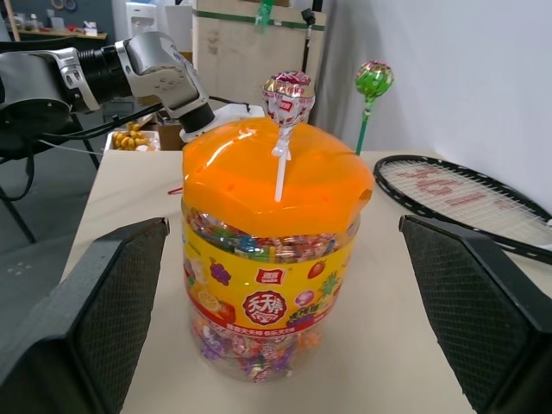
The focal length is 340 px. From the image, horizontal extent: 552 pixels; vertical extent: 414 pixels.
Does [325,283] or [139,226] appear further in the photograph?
[325,283]

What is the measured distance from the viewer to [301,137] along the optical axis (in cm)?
24.6

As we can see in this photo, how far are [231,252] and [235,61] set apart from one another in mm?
1050

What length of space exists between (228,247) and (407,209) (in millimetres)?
444

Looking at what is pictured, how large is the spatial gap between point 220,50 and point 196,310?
1.027 m

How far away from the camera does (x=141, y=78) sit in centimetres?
36.2

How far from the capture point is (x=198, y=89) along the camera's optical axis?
0.419 metres

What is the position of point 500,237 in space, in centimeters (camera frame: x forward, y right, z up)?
(51.1, 35.6, -5.0)

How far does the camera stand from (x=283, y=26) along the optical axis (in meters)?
1.075

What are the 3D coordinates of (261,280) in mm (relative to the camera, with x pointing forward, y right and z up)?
(234, -5, -52)

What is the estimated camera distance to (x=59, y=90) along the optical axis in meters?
0.336

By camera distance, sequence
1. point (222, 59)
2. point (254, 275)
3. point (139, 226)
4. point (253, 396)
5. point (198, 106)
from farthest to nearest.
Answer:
point (222, 59)
point (198, 106)
point (253, 396)
point (254, 275)
point (139, 226)

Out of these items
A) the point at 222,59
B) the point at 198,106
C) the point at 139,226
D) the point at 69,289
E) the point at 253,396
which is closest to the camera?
the point at 69,289

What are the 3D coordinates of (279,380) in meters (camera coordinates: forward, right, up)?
(0.314, 0.011, -0.164)

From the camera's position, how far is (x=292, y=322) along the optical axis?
10.46 inches

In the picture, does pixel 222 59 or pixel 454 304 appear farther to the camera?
pixel 222 59

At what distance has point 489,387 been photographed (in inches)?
2.53

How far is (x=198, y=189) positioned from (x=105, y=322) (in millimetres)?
163

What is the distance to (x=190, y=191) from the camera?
0.748 feet

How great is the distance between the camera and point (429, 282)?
87 millimetres

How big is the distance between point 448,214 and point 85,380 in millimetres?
633

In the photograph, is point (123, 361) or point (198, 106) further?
point (198, 106)
